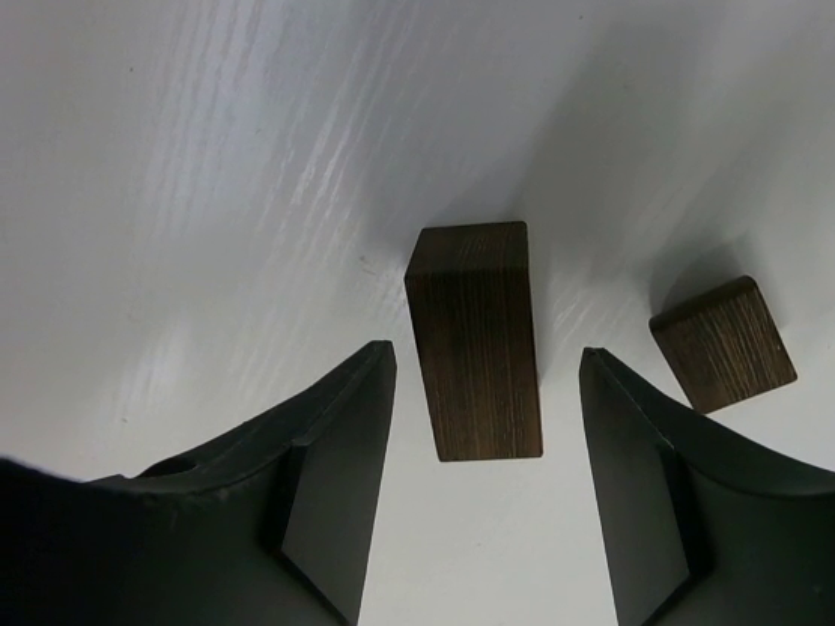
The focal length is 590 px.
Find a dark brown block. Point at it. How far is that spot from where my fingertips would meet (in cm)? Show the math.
Where the fingertips would meet: pixel (481, 364), depth ≈ 14.9 cm
Dark brown block: pixel (467, 279), depth ≈ 12.6 cm
Ahead = object depth - fingertip depth = 12.6 - 14.9 = -2.3 cm
Right of the fingertips ≈ -0.3 cm
Down from the fingertips ≈ -2.1 cm
Total distance = sqrt(ahead^2 + right^2 + down^2) = sqrt((-2.3)^2 + (-0.3)^2 + (-2.1)^2) = 3.1 cm
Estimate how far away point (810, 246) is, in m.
0.16
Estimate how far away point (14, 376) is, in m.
0.19
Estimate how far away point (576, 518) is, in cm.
21.4
